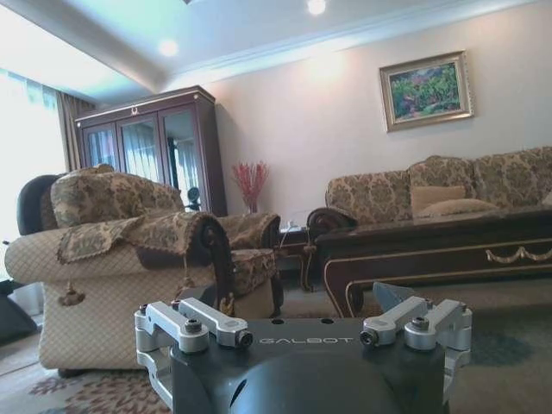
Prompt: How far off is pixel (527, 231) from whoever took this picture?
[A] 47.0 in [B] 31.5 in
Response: A

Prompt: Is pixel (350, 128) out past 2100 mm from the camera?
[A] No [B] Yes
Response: B

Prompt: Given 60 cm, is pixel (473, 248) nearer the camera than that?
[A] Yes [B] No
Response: B

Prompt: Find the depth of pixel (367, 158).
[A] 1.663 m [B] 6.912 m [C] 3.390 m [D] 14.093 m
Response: C

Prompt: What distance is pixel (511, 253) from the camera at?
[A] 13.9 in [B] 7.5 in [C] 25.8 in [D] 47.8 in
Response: D

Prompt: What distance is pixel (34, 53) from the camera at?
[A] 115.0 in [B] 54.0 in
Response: A

